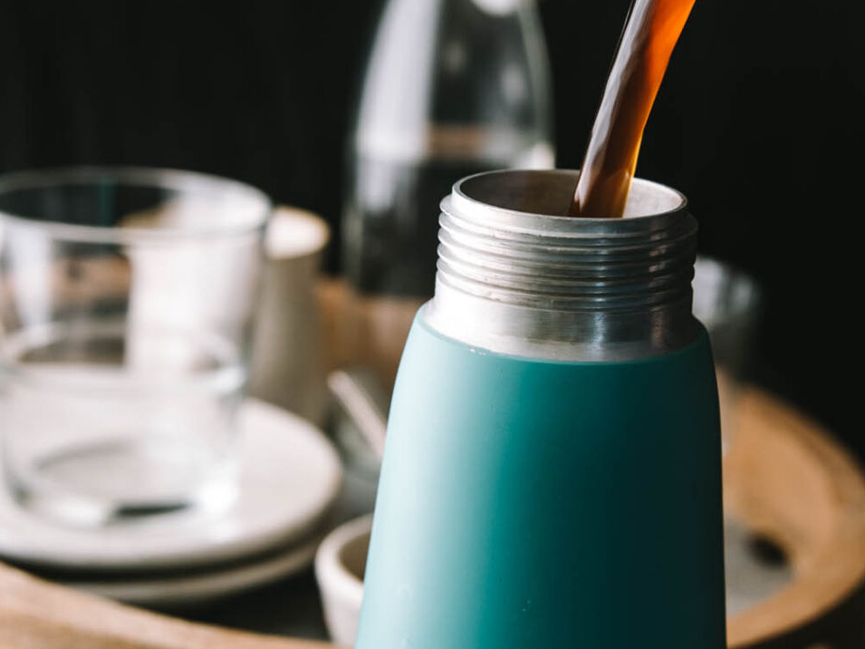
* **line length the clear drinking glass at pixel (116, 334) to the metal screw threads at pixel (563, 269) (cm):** 32.8
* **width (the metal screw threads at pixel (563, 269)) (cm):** 5.3
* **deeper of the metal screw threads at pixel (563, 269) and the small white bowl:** small white bowl
